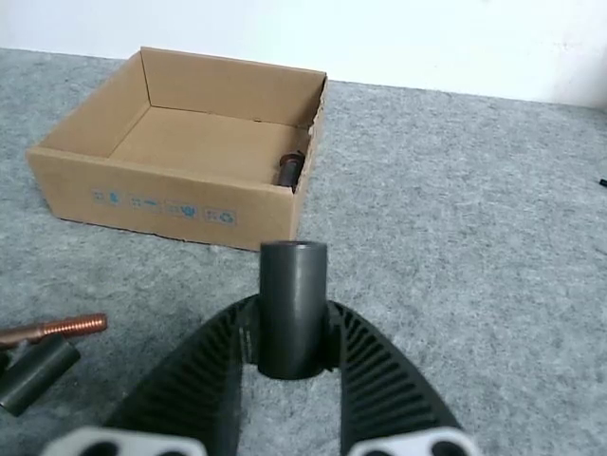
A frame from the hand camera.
(1) Checking: how far is the sleeve @ (293, 274) from my camera right now?
Options: 18.9 centimetres | 7.1 centimetres | 11.6 centimetres | 4.3 centimetres
Solution: 11.6 centimetres
(2) What depth would a depth sensor at the camera report for the spot at (523, 224)?
Options: 129.5 centimetres | 269.4 centimetres | 62.2 centimetres | 29.9 centimetres
Solution: 29.9 centimetres
(3) Could you work out the distance between the sleeve @ (293, 274) and the spot at (20, 417)?
Options: 15.8 centimetres | 28.0 centimetres
Solution: 15.8 centimetres
(4) What depth would a depth sensor at the camera report for the spot at (514, 302)?
Options: 12.2 centimetres | 25.0 centimetres | 6.0 centimetres | 2.9 centimetres
Solution: 25.0 centimetres
(5) How big is the depth gap between the spot at (12, 35) and the spot at (20, 417)?
Options: 12.9 centimetres | 24.4 centimetres
Solution: 24.4 centimetres
(6) Tell me the distance from the camera to the spot at (155, 22).
Options: 10.4 centimetres | 20.7 centimetres | 81.8 centimetres | 41.1 centimetres
Solution: 41.1 centimetres
